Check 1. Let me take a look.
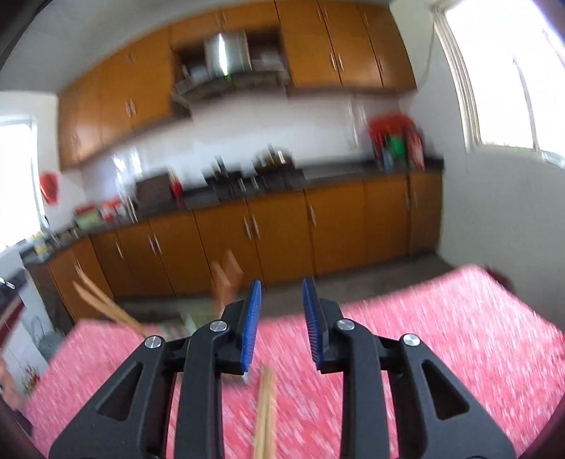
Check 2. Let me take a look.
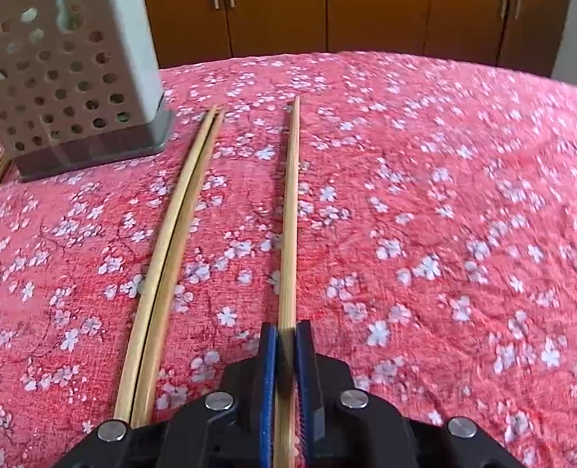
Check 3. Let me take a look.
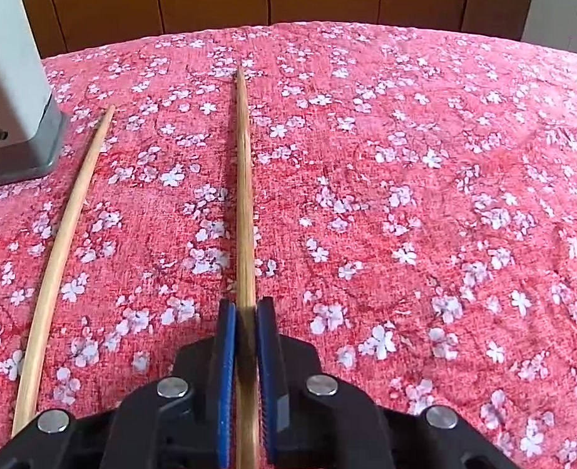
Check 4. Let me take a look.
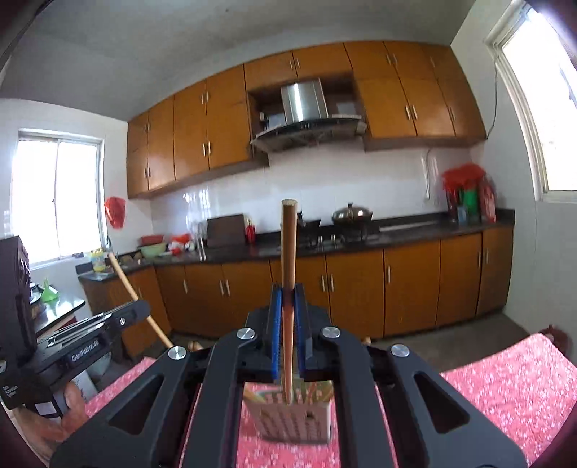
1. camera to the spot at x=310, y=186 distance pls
1.90 metres.
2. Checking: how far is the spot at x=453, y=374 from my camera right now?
0.32 metres.
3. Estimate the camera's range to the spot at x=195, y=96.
1.67 metres.
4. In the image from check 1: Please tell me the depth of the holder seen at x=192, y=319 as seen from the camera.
0.30 metres.
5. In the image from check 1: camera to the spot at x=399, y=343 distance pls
0.07 metres.
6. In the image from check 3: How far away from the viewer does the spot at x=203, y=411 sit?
0.07 metres.
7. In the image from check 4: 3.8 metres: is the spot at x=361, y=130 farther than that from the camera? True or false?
False.
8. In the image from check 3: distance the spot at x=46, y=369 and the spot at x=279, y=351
0.08 metres.
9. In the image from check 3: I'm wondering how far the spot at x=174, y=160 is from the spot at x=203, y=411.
0.13 metres.
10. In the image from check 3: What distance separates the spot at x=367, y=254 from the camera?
0.15 metres.
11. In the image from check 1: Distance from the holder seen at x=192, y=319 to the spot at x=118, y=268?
1.74 metres.
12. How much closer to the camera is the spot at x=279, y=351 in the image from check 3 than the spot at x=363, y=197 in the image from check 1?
1.29 metres.
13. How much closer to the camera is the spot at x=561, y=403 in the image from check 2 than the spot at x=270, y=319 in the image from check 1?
1.21 metres.
